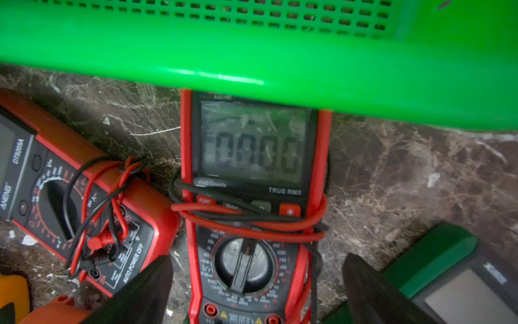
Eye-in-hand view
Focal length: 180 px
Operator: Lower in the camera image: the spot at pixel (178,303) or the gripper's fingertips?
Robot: The spot at pixel (178,303)
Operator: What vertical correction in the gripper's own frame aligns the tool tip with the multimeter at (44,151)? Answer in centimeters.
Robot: Up 3 centimeters
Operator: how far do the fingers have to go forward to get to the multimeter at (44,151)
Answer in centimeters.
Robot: 6 centimeters
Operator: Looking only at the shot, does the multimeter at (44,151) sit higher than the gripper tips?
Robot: Yes
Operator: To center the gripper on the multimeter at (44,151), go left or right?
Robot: Left
